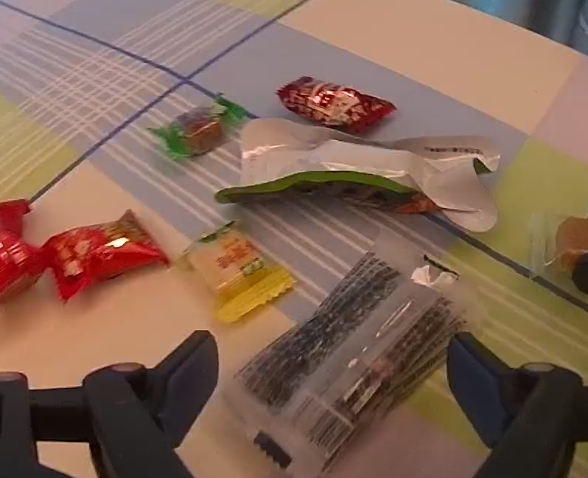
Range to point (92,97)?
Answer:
~299 mm
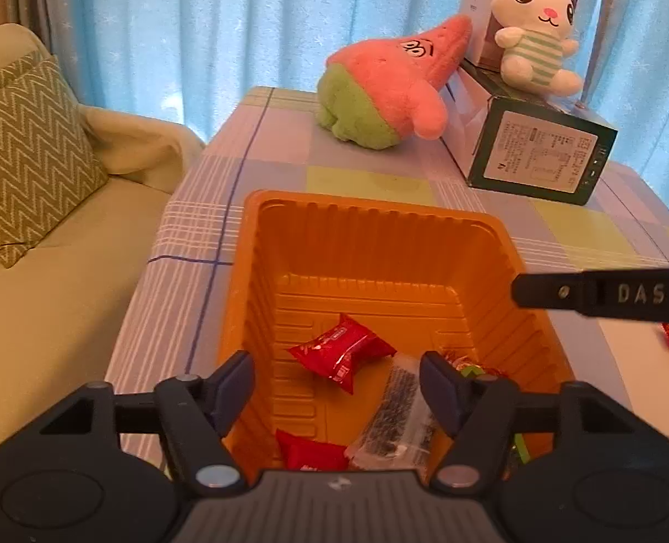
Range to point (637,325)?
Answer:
~360 mm
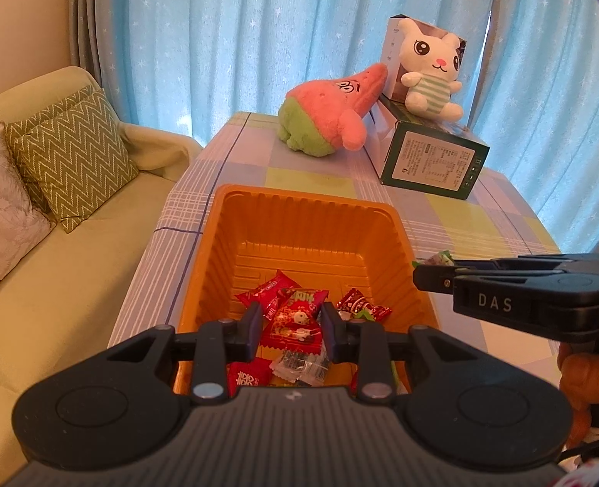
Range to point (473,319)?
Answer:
~318 mm
